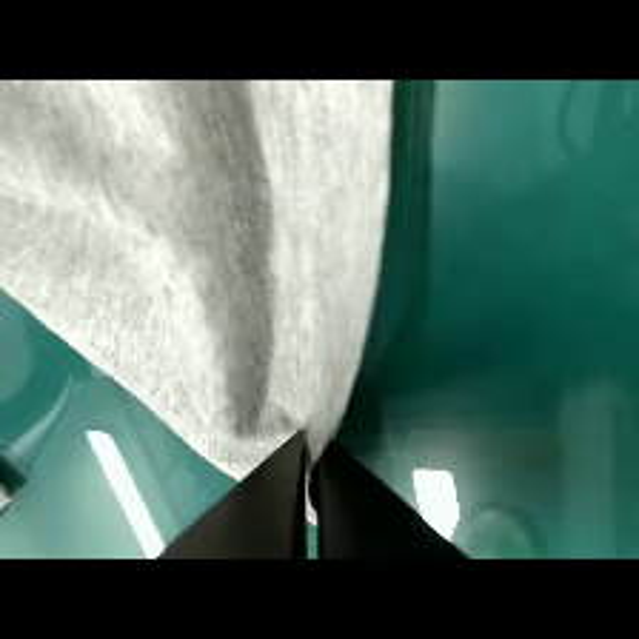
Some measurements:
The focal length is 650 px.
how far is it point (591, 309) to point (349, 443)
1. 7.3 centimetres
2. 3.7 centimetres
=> 1
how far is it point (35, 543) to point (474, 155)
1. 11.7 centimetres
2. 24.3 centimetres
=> 2
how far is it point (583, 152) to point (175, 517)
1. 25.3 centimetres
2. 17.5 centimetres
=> 2
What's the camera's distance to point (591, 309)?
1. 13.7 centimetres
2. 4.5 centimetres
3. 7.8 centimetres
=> 1
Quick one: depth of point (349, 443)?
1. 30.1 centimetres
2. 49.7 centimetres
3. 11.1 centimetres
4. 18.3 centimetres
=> 4
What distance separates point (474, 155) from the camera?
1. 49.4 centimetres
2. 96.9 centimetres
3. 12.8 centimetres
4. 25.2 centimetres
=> 3
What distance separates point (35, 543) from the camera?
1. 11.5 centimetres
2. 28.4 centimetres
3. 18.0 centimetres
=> 2
